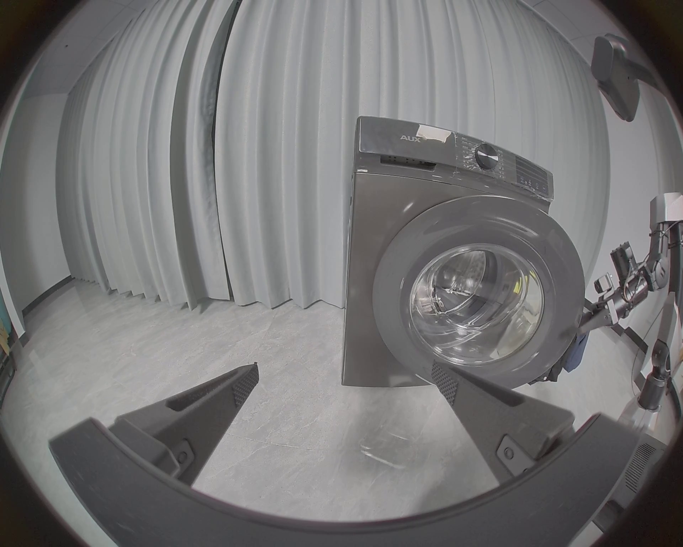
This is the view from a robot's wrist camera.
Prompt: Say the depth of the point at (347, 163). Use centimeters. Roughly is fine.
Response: Around 78 cm.

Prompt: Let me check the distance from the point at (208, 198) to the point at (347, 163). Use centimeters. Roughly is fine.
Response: Around 75 cm.

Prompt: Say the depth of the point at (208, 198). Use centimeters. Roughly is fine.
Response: Around 82 cm.

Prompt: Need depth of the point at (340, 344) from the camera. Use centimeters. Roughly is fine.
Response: Around 86 cm.

